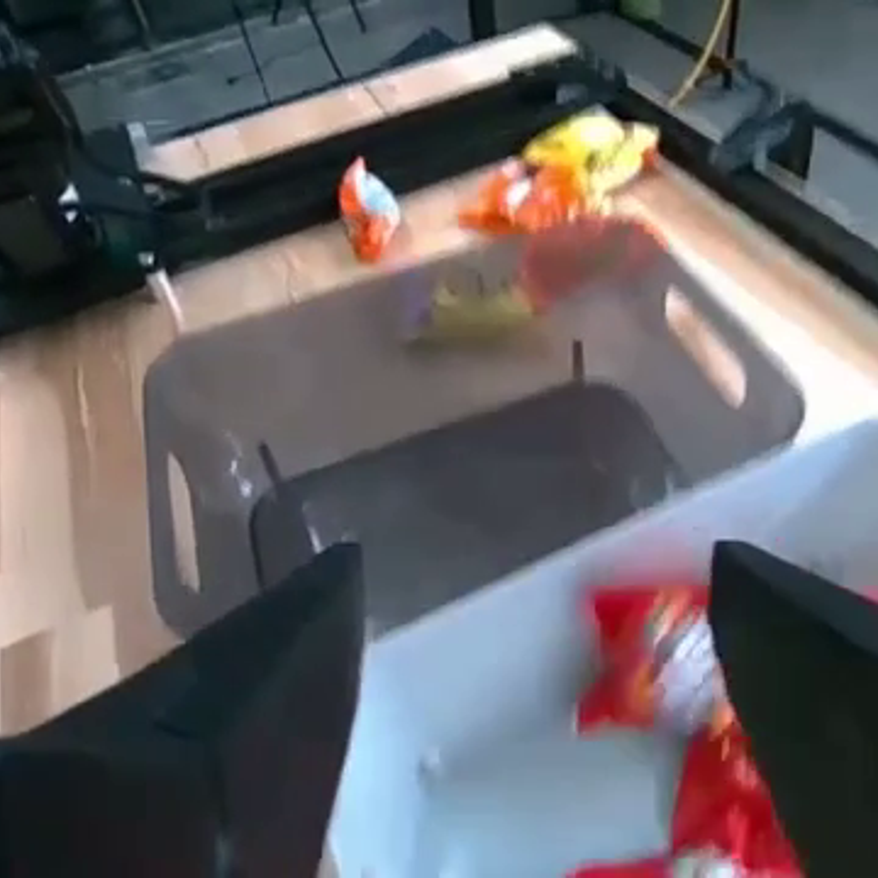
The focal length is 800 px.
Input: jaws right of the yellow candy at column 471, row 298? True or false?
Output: True
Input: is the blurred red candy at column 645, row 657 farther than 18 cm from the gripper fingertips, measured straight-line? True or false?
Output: False
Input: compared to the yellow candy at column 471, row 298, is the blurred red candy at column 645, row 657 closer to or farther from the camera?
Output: closer
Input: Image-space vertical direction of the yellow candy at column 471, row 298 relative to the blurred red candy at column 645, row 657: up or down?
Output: up
